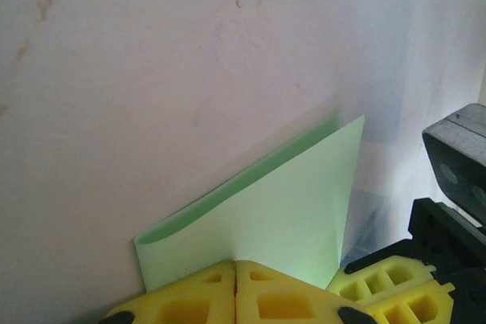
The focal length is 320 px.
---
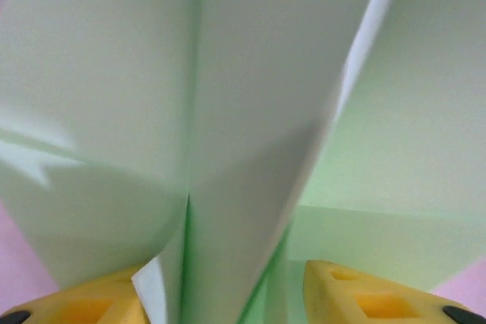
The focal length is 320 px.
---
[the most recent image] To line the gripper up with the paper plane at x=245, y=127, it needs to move 0.3cm right.
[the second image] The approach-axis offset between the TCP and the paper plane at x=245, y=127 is 2.3cm.
